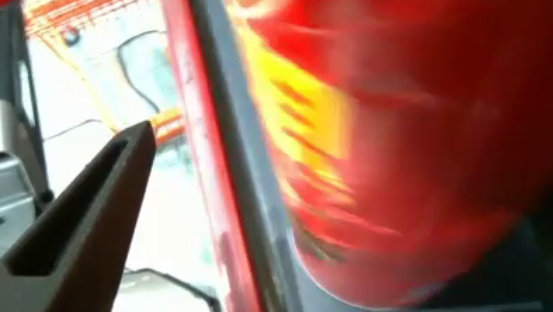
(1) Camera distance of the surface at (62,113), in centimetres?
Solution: 134.2 cm.
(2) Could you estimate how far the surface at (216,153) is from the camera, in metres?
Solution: 0.209 m.
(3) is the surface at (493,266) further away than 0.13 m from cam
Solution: Yes.
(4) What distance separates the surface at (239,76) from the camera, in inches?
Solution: 9.1 in.
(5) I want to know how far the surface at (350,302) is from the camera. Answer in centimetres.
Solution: 16.9 cm.
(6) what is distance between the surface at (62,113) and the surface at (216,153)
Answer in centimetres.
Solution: 128.1 cm.
